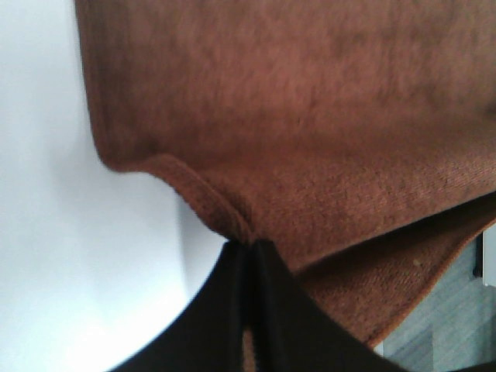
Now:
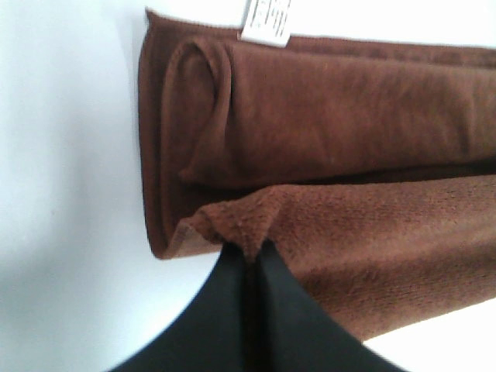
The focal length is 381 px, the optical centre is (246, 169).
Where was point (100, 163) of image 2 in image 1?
out of view
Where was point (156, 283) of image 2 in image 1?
out of view
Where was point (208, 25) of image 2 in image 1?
out of view
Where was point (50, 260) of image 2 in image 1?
out of view
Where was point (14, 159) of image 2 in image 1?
out of view
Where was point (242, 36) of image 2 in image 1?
out of view
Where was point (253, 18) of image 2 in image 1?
out of view
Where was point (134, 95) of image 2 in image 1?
out of view
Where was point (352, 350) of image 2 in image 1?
on the gripper
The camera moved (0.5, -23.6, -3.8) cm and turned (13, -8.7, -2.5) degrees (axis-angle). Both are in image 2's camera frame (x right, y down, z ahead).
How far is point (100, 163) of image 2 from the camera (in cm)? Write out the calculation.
In image 1: out of view, so can't triangulate
Estimated depth ≈ 18.2 cm
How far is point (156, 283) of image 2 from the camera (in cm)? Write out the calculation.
In image 1: out of view, so can't triangulate
Estimated depth ≈ 19.1 cm
